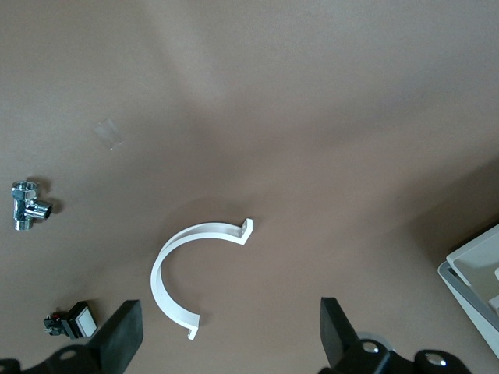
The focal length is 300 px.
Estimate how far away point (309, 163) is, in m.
0.36
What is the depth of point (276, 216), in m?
0.39
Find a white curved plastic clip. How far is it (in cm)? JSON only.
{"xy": [159, 283], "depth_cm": 40.5}
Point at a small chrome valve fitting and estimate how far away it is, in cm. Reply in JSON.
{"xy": [27, 203], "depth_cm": 34.5}
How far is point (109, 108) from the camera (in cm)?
32.6
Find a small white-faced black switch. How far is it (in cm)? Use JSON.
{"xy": [72, 322], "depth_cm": 39.4}
